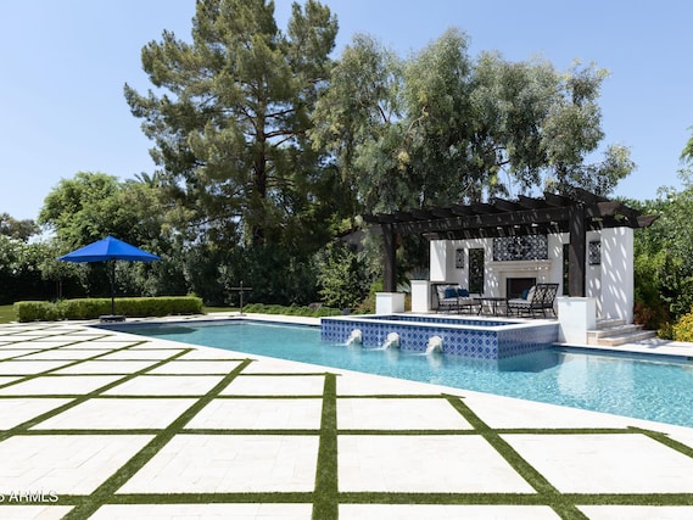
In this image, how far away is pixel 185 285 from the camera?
24.3 metres

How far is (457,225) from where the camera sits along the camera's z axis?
13254mm

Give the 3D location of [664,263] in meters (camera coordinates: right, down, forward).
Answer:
(7.56, 0.09, 11.47)

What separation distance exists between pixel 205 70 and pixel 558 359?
20442 mm

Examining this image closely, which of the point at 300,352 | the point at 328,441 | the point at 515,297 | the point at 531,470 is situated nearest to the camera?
the point at 531,470

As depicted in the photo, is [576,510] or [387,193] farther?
[387,193]

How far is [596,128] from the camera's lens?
1525 cm

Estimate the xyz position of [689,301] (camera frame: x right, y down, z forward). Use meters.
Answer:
(7.75, 0.93, 10.87)

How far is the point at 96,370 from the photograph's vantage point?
724 cm

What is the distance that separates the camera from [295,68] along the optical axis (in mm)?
23141

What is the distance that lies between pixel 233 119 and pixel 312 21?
21.4ft

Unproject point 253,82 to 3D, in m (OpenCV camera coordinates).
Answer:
(-4.08, -7.86, 21.86)

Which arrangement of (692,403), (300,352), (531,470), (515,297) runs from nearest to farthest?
1. (531,470)
2. (692,403)
3. (300,352)
4. (515,297)

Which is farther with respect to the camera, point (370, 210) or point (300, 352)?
point (370, 210)

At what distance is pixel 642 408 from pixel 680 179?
2255cm

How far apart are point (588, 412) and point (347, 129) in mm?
15443

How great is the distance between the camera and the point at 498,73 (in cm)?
1605

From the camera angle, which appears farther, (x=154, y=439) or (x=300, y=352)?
(x=300, y=352)

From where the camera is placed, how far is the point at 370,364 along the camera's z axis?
8741mm

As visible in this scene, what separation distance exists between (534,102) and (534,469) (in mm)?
14889

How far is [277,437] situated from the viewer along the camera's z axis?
397 centimetres

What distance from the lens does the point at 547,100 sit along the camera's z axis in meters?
15.6

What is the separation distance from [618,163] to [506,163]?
3.53 metres
